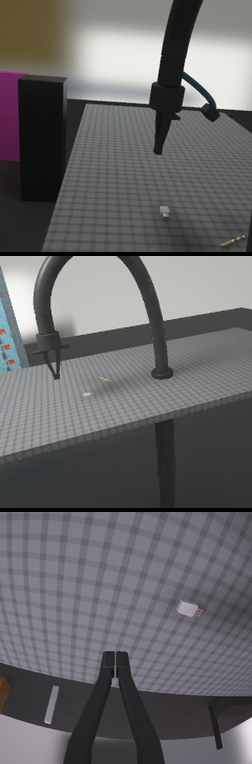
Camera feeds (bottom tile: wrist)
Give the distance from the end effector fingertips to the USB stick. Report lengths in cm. 12.7 centimeters.
